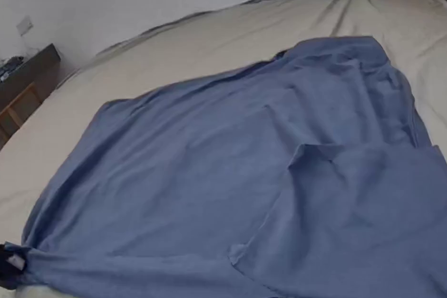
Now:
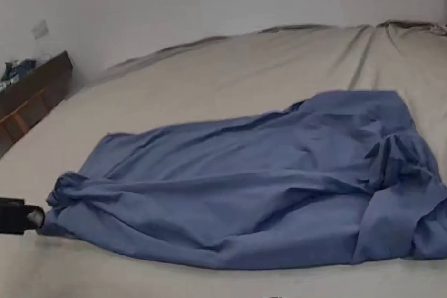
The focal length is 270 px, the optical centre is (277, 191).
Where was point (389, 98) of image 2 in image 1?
[366, 42]
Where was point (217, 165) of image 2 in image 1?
[211, 109]
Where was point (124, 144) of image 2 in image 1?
[122, 108]
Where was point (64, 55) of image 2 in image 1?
[51, 48]
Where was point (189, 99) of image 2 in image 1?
[179, 64]
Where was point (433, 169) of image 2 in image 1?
[407, 91]
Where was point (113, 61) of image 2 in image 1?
[100, 47]
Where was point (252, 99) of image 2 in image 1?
[239, 57]
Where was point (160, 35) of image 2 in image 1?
[144, 16]
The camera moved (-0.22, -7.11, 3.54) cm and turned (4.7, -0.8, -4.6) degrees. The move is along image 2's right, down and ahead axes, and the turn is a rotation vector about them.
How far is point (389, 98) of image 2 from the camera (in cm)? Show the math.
In image 1: (366, 42)
Lens distortion: too large to triangulate
Depth ≈ 44.4 cm
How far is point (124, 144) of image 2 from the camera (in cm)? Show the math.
In image 1: (122, 108)
Lens distortion: too large to triangulate
Depth ≈ 53.0 cm
